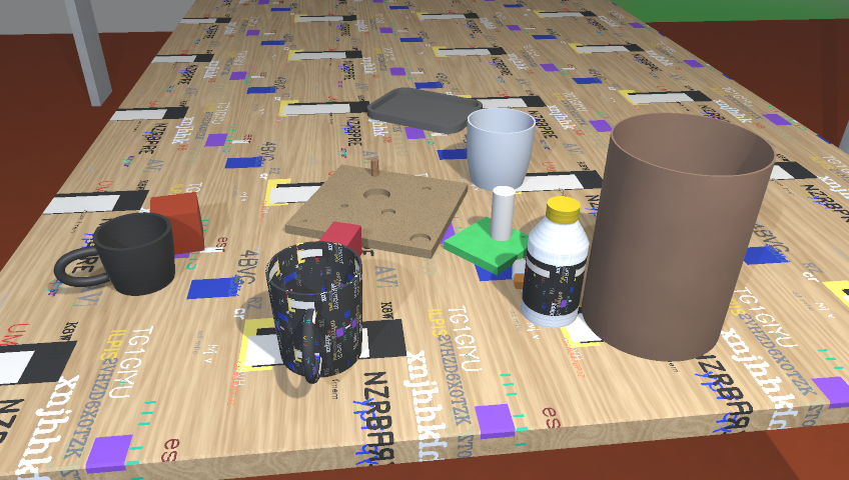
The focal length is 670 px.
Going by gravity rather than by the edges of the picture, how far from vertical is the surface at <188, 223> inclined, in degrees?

0

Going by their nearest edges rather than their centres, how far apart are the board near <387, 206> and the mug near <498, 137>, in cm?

1.6

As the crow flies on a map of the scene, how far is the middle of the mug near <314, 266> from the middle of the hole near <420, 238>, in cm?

19.8

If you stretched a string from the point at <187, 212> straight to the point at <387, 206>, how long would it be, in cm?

23.4

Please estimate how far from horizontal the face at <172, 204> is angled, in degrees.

0

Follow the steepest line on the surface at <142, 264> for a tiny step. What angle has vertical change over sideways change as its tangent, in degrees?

85

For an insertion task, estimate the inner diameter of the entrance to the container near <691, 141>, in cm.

13.0

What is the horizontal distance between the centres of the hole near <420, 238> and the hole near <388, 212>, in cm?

7.2

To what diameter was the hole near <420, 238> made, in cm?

2.4

